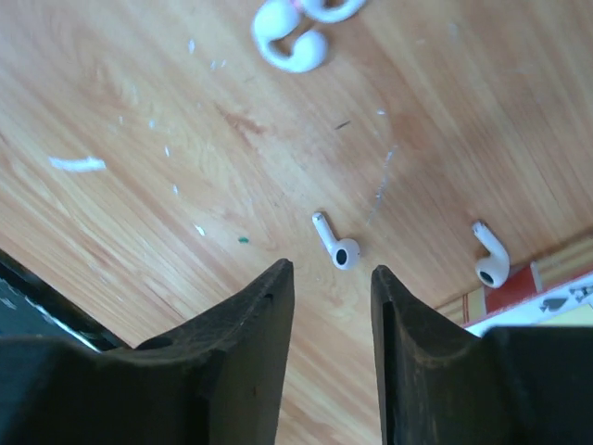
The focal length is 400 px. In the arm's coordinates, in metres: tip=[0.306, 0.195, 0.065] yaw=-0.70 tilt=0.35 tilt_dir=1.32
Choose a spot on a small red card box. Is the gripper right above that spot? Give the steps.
Small red card box: pixel (575, 289)
Spot straight below the gripper: (351, 202)
Offset right in the image ≈ 0.100 m
Offset up in the image ≈ -0.021 m
Image right, in the arm's axes = (cos(yaw), sin(yaw)) = (cos(-0.70), sin(-0.70)) = (0.765, -0.644)
Image up, in the arm's axes = (-sin(yaw), cos(yaw)) = (0.644, 0.765)
Move = offset right × image right + offset up × image up = 0.100 × (0.765, -0.644) + (-0.021) × (0.644, 0.765) = (0.063, -0.080) m
Goal = tip + move = (0.306, 0.195) + (0.063, -0.080) = (0.369, 0.115) m
Distance to move = √(0.063² + (-0.080)²) = 0.102 m
Lined up (within 0.02 m)? 0.102 ≥ 0.02, so no
